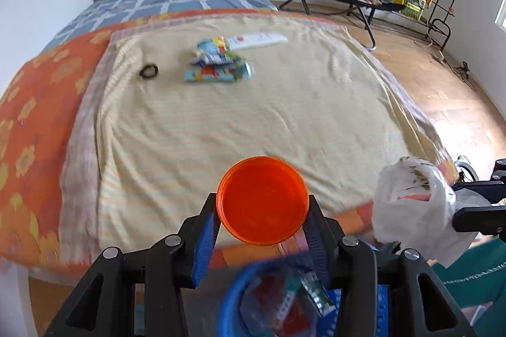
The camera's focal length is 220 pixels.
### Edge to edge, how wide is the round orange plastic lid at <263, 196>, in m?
It's about 0.046 m across.

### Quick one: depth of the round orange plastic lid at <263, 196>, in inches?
It's roughly 4.4 in from the lens.

